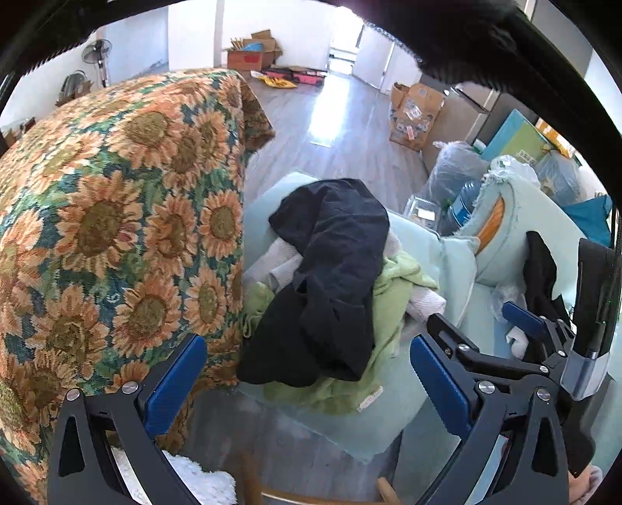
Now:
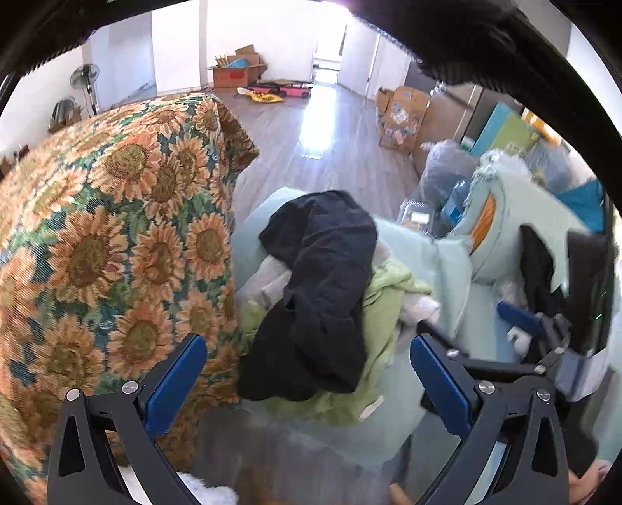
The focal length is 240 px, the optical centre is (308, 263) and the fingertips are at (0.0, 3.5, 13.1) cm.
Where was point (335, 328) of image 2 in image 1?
[347, 314]
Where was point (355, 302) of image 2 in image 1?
[367, 290]
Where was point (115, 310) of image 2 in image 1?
[124, 282]
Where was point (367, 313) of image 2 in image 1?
[376, 302]
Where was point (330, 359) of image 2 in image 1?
[337, 346]
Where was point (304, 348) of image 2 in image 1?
[311, 333]
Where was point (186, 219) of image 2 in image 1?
[202, 193]
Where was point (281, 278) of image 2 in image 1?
[291, 262]
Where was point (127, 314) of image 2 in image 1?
[137, 287]
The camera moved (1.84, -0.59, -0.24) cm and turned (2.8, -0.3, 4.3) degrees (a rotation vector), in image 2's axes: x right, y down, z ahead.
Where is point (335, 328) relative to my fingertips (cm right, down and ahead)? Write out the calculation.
Same point in image 1: (347, 314)
Lens distortion: small
Corrected for the turn = (347, 314) rotated by (-2.8, 0.3, -4.3) degrees = (353, 323)
Shift in x = 353 − 335 = 18 px
Pixels from centre = 353 − 308 = 45 px
Depth = (focal length × move right − pixels from centre × move ahead) ÷ shift = (240 × 1.84 − 45 × (-0.24)) ÷ 18 = (441.6 − (-10.8)) ÷ 18 = 452.4 ÷ 18 = 25.1 cm
Right of the camera ≈ 2.9 cm
Down from the camera ≈ 7.0 cm
Offset = (right, down, depth) − fingertips = (2.9, 7.0, 25.1) − (0.0, 3.5, 13.1) = (2.9, 3.5, 12.0) cm
Between the fingers? no
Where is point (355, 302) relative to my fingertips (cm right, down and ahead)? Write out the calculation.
Same point in image 1: (367, 290)
Lens distortion: too large to triangulate
Estimated depth ≈ 27.9 cm
Right of the camera ≈ 5.5 cm
Down from the camera ≈ 4.7 cm
Offset = (right, down, depth) − fingertips = (5.5, 4.7, 27.9) − (0.0, 3.5, 13.1) = (5.5, 1.2, 14.8) cm
Between the fingers? no
